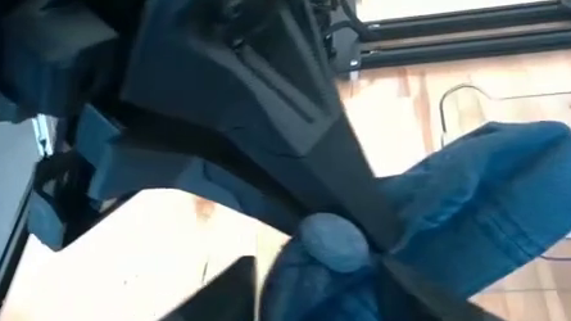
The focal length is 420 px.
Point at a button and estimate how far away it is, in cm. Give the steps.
Pixel: (332, 239)
Edge pixels: (302, 222), (367, 262)
Size in pixels = √((367 − 302)² + (262 − 222)²) = 76 px
Real size ≈ 1.8 cm
Depth = focal length × real size / size in pixels = 420 × 1.8 / 76 = 9.9 cm
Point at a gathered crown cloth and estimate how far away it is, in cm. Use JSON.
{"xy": [309, 307], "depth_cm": 10.0}
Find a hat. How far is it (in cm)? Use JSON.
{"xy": [498, 191], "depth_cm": 11.3}
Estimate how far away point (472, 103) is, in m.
0.497
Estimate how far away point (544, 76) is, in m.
0.500
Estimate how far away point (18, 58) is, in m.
0.091
